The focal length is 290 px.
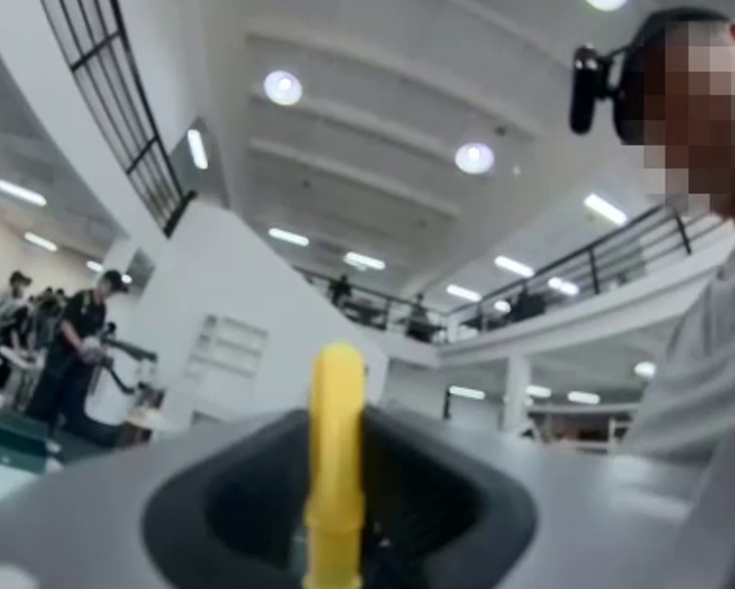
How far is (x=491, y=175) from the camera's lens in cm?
583.3

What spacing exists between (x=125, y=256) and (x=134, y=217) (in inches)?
20.80

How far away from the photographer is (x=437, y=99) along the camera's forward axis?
14.840ft

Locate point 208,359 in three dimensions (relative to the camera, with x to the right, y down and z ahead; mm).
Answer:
(-2201, 954, 3714)

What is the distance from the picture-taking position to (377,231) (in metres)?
8.292

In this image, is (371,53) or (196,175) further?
(196,175)

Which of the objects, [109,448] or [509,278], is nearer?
[109,448]

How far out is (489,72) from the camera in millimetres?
3822

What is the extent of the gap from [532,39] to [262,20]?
13.976 feet

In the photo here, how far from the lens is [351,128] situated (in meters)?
5.382

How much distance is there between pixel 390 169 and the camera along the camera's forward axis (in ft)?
20.505

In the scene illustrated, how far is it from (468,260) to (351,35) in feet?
17.032

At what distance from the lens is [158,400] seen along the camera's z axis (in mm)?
2993

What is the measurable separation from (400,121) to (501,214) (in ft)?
9.101

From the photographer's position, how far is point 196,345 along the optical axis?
3712mm

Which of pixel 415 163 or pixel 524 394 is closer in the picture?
pixel 524 394

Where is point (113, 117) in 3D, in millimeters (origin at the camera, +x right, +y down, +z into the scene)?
(-2673, -1862, 2079)
